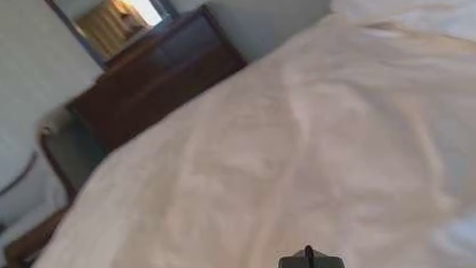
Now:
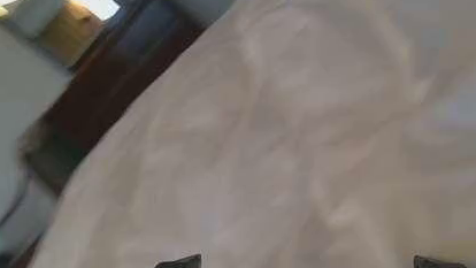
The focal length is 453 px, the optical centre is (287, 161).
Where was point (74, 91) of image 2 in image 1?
[104, 85]
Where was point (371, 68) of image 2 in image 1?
[408, 167]
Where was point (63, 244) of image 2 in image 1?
[88, 237]
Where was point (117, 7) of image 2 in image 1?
[163, 16]
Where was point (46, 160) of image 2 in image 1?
[62, 144]
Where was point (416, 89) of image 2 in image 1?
[442, 199]
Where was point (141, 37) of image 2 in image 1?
[180, 49]
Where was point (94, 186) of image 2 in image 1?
[124, 190]
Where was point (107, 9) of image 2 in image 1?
[153, 16]
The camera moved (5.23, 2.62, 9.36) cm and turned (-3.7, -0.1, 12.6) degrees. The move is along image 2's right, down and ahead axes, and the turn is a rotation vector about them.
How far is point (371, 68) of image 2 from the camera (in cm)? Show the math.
Match in image 1: (408, 167)
Lens distortion: small
Corrected for the turn = (408, 167) rotated by (3.7, 0.1, -12.6) degrees = (404, 111)
Parallax in y = 111 - 68 = 43 px
Pixels from centre = 111 - 161 = -50 px
Depth = (focal length × move down - pixels from centre × move ahead) / parallax = (453 × 2.62 - (-50) × 9.36) / 43 = (1186.86 - (-468)) / 43 = 1654.86 / 43 = 38.5 cm
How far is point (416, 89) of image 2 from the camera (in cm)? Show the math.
Match in image 1: (442, 199)
Lens distortion: small
Corrected for the turn = (442, 199) rotated by (3.7, 0.1, -12.6) degrees = (444, 135)
Parallax in y = 135 - 89 = 46 px
Pixels from centre = 135 - 161 = -26 px
Depth = (focal length × move down - pixels from centre × move ahead) / parallax = (453 × 2.62 - (-26) × 9.36) / 46 = (1186.86 - (-243.36)) / 46 = 1430.22 / 46 = 31.1 cm
